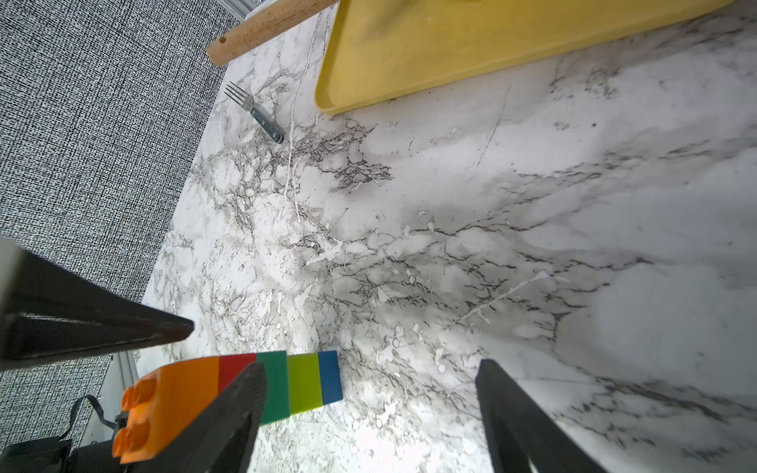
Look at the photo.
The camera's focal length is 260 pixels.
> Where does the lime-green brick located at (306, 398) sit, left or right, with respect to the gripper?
That's left.
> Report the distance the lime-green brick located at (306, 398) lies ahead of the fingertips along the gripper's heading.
Still 4.4 cm.
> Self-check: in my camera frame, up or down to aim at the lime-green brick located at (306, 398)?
In the picture, down.
